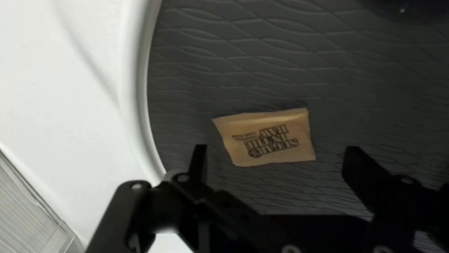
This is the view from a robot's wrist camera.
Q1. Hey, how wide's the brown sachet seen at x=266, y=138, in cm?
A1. It measures about 6 cm.

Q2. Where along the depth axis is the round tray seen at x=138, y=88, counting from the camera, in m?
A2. Around 0.16 m.

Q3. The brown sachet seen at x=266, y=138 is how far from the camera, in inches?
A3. The brown sachet seen at x=266, y=138 sits about 7 in away.

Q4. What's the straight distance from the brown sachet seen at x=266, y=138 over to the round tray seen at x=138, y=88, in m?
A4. I get 0.09 m.

